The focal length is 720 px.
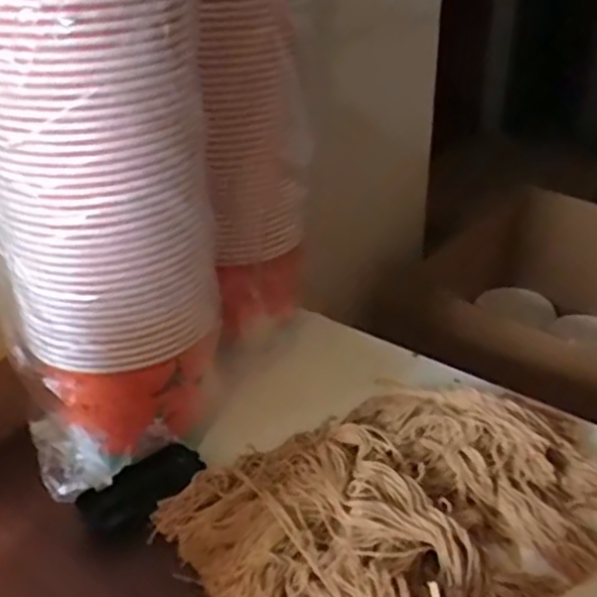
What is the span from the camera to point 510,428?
2.115 feet

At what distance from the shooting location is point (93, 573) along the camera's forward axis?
1.881 ft

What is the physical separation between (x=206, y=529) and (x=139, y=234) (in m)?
0.24

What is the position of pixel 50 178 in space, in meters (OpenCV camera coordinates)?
(-0.174, -0.085, 0.509)

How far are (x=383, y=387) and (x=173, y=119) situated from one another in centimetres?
42.0

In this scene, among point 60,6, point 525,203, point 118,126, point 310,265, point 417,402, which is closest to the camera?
point 60,6

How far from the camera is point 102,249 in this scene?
0.54 metres

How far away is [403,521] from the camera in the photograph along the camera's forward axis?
1.830ft

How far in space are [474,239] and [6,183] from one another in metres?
1.31

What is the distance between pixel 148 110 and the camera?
0.49 m

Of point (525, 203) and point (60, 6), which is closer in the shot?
point (60, 6)

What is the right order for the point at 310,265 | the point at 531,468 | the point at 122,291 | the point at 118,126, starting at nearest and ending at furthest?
the point at 118,126, the point at 122,291, the point at 531,468, the point at 310,265

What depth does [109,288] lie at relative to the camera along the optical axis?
551 millimetres

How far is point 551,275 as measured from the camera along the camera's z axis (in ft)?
5.26

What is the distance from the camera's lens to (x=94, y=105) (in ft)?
1.57

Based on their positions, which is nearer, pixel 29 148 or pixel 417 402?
pixel 29 148

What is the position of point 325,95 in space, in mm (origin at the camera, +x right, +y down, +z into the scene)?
(76, -571, 2016)

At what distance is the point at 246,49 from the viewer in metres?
0.65

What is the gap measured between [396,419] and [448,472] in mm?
72

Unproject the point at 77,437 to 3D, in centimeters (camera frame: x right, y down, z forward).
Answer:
(-20.4, 12.9, 67.5)

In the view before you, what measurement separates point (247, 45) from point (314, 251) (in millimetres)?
1262

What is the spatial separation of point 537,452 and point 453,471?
0.08 metres

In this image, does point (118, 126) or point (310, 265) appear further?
point (310, 265)
